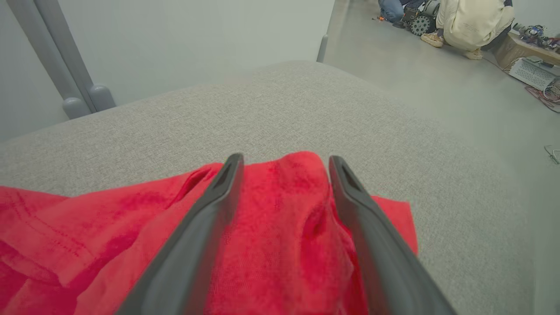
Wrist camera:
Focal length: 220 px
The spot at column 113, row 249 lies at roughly 10.9 cm from the camera.
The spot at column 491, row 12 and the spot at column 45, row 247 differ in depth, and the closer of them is the spot at column 45, row 247.
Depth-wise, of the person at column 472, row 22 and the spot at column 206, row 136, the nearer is the spot at column 206, row 136.
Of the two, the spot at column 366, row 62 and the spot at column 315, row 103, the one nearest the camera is the spot at column 315, row 103.
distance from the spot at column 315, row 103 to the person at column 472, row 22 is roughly 234.7 cm
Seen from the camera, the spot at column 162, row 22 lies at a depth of 48.9 cm.
